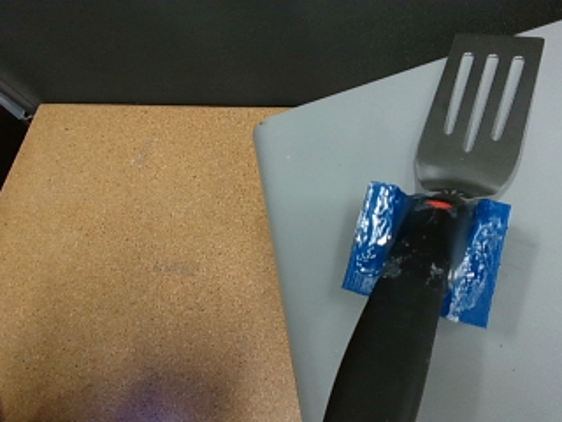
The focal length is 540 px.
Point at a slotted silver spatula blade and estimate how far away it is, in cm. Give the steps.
Location: (471, 141)
Edge pixels: (433, 103), (526, 124)
Span in pixels = √((526 - 433)² + (124 - 103)²) = 95 px
Real span ≈ 4.0 cm
Depth = focal length · real span / span in pixels = 540 · 4.0 / 95 = 22.7 cm
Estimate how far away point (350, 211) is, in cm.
24.4
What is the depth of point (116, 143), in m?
0.62
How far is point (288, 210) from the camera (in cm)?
25.3
